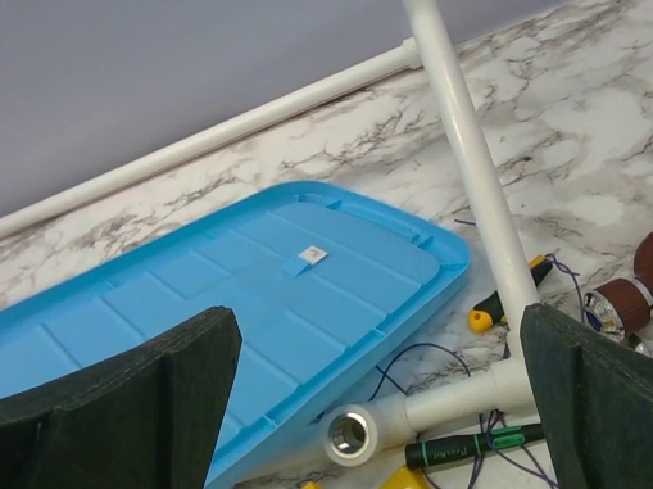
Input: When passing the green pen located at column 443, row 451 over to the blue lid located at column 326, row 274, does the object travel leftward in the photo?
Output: yes
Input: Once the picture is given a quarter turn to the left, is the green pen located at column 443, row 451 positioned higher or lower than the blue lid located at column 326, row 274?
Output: higher
